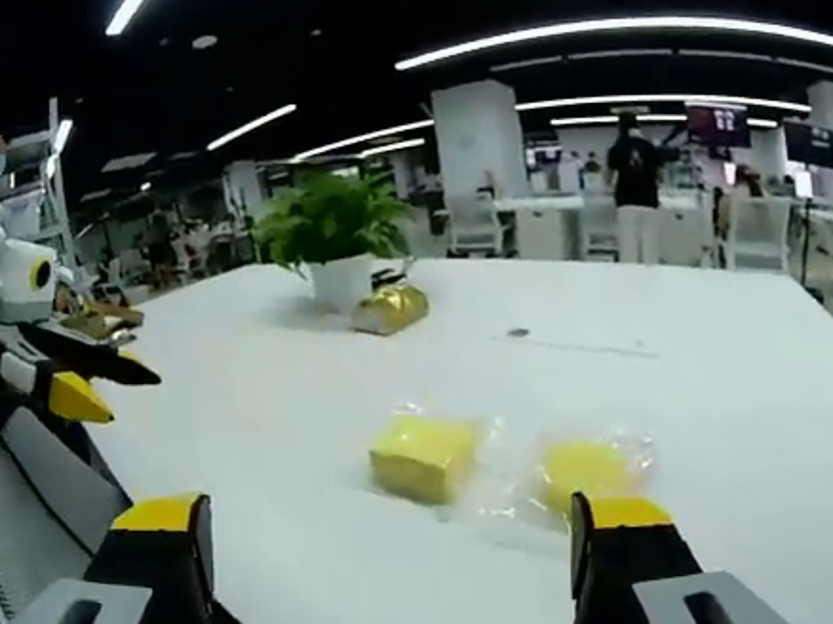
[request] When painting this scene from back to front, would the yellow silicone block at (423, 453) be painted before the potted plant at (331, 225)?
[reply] no
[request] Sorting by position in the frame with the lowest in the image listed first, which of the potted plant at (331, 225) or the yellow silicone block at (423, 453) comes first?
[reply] the yellow silicone block
